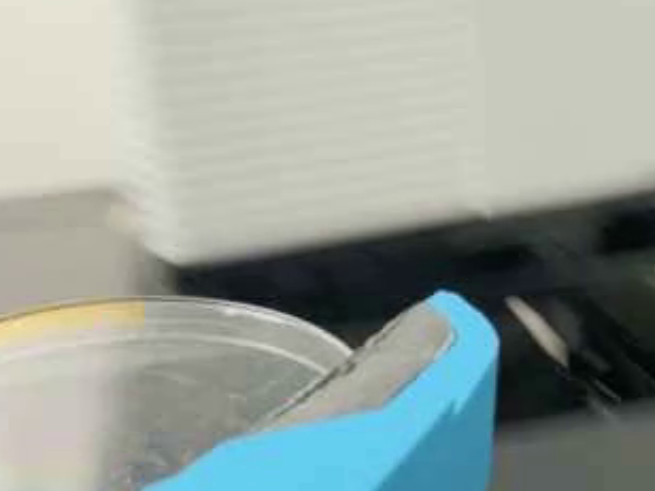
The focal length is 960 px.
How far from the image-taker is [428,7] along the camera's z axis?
1.284ft

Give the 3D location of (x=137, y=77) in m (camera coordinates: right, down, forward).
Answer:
(-0.074, -0.066, 0.383)

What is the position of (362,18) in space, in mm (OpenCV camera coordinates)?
(14, -93, 389)

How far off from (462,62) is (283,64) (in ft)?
0.25

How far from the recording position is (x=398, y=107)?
39.9cm

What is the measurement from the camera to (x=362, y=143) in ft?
1.31

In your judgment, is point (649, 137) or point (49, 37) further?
point (49, 37)

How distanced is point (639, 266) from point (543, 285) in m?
0.05

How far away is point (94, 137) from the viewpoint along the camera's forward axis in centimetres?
121.3

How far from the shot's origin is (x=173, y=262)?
40.3cm

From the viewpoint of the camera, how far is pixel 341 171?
40.2 cm

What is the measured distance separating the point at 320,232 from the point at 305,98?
0.06 metres

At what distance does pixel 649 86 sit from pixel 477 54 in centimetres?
8.3

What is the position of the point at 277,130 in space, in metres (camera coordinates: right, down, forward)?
(-0.020, -0.047, 0.395)

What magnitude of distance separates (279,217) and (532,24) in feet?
0.44

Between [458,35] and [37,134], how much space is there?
2.973 feet

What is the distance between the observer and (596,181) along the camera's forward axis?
424 mm

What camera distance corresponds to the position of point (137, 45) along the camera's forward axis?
14.94 inches

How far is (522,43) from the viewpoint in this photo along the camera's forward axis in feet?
1.31

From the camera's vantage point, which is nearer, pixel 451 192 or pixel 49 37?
pixel 451 192
